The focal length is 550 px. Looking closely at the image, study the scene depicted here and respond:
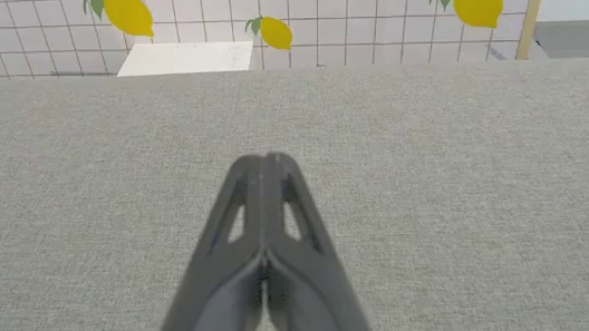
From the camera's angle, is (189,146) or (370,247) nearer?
(370,247)

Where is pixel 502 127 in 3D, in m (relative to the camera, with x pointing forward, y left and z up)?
(0.344, -0.124, 0.023)

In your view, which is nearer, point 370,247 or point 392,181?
point 370,247

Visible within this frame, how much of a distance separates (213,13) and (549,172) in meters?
0.632

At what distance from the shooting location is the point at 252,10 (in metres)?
0.832

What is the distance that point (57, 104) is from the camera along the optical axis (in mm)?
384

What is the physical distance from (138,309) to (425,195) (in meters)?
0.154

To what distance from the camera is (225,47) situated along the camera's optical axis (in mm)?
858

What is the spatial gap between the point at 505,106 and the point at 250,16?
550mm

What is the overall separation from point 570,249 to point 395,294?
0.087 m

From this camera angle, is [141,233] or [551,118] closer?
[141,233]

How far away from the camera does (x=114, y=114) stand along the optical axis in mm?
369

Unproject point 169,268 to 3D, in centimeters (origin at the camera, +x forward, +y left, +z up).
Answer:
(26.1, 6.0, -4.8)

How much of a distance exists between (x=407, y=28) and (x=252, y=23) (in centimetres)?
23.6

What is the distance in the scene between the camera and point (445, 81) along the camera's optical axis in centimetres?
39.2

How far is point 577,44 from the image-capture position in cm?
102.6

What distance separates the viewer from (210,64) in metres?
0.827

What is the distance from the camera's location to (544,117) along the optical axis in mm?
351

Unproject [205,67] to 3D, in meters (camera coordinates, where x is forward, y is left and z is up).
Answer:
(0.819, 0.134, 0.149)

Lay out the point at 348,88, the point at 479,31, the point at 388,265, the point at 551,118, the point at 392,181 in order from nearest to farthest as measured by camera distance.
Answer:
1. the point at 388,265
2. the point at 392,181
3. the point at 551,118
4. the point at 348,88
5. the point at 479,31

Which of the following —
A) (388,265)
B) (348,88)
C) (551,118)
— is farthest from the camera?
(348,88)

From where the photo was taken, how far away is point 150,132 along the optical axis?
1.147ft

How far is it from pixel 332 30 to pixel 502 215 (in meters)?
0.615
